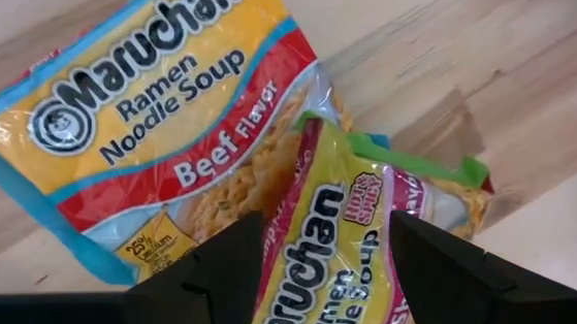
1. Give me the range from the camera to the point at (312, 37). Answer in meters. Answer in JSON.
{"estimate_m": 0.163}
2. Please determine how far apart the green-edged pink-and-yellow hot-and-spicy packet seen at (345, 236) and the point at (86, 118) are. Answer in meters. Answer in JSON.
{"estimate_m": 0.106}
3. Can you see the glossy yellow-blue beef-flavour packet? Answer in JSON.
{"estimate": true}
